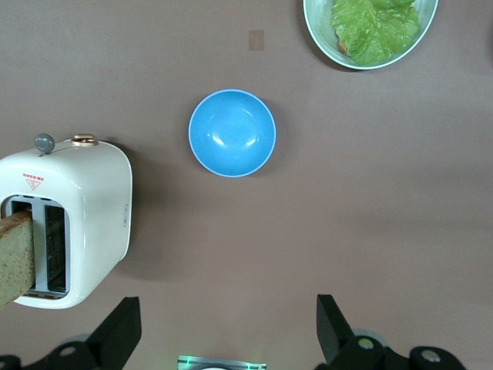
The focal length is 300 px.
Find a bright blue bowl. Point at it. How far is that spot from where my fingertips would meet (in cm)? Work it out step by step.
Where the fingertips would meet: at (230, 301), depth ≈ 16.4 cm
Bright blue bowl: at (232, 129), depth ≈ 49.4 cm
Forward = object depth - fingertip depth = 49.4 - 16.4 = 33.0 cm
Right of the fingertips ≈ -1.7 cm
Down from the fingertips ≈ -16.0 cm
Straight-line distance = sqrt(forward^2 + right^2 + down^2) = sqrt(33.0^2 + (-1.7)^2 + (-16.0)^2) = 36.7 cm
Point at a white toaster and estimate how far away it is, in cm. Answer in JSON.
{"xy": [74, 185], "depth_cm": 37.8}
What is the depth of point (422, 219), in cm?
55.3
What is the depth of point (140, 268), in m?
0.588
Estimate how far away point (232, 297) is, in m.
0.604
